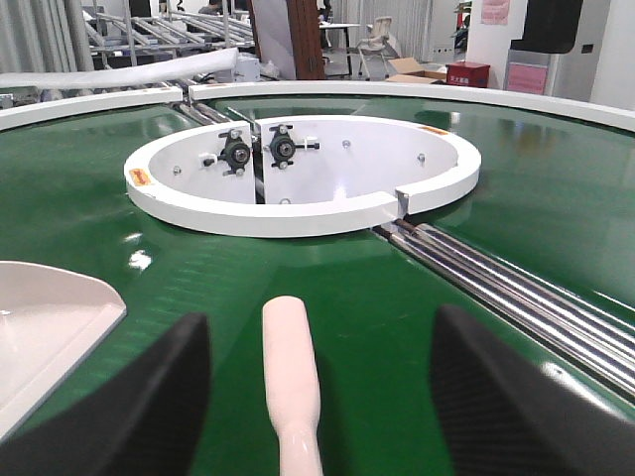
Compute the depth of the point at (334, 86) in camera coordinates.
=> Approximately 173.5 centimetres.
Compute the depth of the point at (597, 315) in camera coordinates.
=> Approximately 51.3 centimetres.
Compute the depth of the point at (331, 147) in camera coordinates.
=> Approximately 118.9 centimetres.
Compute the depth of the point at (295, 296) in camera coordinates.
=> Approximately 54.8 centimetres.
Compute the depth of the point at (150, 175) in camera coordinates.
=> Approximately 79.6 centimetres.
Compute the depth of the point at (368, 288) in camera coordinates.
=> Approximately 56.2 centimetres.
